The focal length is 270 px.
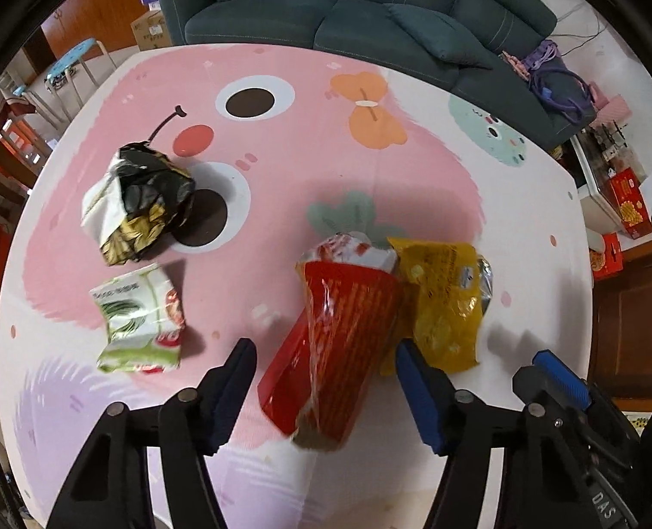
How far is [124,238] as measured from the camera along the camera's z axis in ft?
0.372

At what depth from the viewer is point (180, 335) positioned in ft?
0.427

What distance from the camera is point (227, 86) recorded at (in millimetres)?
189

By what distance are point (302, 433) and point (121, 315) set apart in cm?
12.5

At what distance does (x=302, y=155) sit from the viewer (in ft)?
0.582

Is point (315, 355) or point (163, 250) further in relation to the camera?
point (163, 250)

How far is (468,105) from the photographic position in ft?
0.757

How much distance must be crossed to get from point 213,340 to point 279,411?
0.058m

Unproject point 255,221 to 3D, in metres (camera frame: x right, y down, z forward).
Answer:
(-0.044, -0.027, 0.160)

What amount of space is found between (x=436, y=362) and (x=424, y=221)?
96 mm

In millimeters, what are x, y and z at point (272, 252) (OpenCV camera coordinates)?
(-32, -8, 157)

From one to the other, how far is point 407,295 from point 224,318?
0.104 meters

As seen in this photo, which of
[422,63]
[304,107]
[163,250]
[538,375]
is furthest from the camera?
[422,63]

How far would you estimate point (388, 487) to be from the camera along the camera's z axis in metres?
0.127

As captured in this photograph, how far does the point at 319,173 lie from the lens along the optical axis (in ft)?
0.575

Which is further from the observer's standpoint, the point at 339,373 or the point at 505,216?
the point at 505,216

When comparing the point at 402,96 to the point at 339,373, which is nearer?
the point at 339,373

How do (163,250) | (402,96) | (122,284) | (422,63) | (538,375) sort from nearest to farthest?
1. (538,375)
2. (122,284)
3. (163,250)
4. (402,96)
5. (422,63)

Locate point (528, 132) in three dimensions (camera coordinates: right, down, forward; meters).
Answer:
(0.929, -0.621, 0.835)

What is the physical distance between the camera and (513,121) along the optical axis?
82.5 centimetres

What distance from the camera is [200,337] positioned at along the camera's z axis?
13.7cm

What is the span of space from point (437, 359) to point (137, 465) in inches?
6.14

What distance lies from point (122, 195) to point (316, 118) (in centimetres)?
15.2
